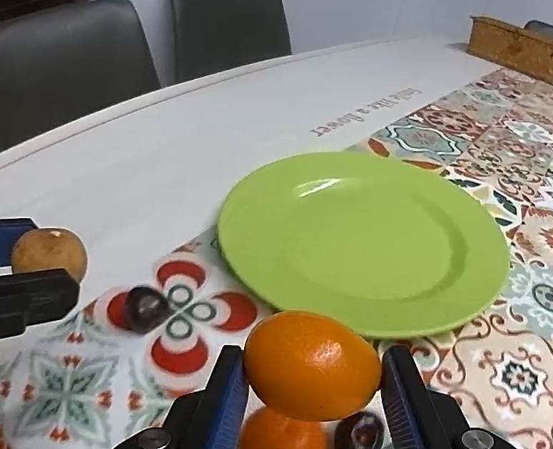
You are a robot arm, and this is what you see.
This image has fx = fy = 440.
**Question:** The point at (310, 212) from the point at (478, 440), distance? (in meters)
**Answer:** About 0.290 meters.

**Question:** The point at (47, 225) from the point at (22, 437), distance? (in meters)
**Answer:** About 0.196 meters.

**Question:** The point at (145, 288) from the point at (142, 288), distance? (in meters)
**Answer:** About 0.002 meters.

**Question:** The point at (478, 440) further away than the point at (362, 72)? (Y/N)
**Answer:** N.

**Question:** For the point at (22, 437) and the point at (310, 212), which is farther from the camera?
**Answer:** The point at (310, 212).

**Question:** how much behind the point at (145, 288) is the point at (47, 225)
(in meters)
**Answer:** About 0.084 meters.

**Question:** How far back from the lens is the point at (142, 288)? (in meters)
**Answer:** About 0.256 meters.

